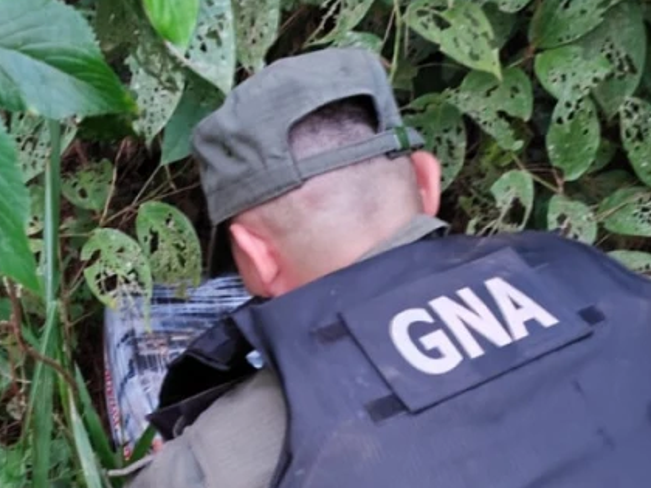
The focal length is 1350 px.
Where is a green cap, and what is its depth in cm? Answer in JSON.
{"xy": [272, 116], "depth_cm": 120.4}
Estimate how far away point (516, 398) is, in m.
1.06
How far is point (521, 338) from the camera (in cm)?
107.7
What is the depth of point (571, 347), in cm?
108.5
